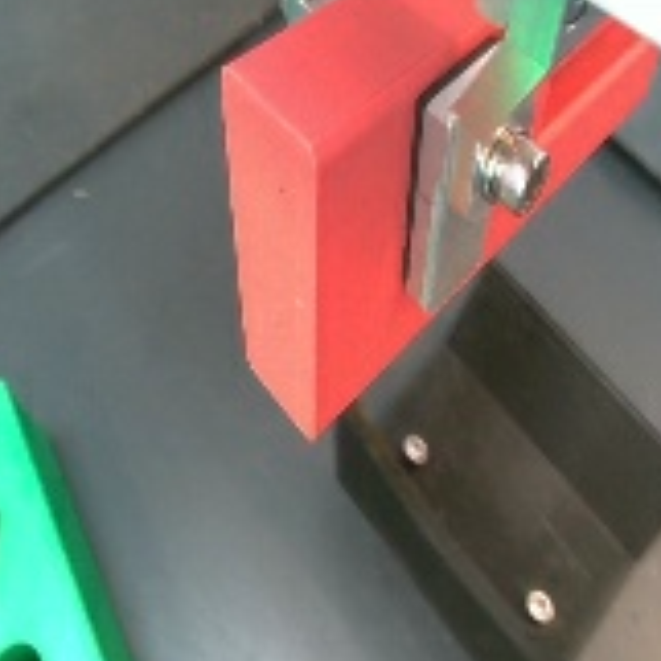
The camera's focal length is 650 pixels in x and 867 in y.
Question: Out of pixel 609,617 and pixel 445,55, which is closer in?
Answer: Pixel 445,55.

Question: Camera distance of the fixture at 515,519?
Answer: Around 29.3 cm.

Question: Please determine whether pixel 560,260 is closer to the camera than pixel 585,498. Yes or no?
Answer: No.

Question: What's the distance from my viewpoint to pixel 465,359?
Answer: Around 32.4 cm.

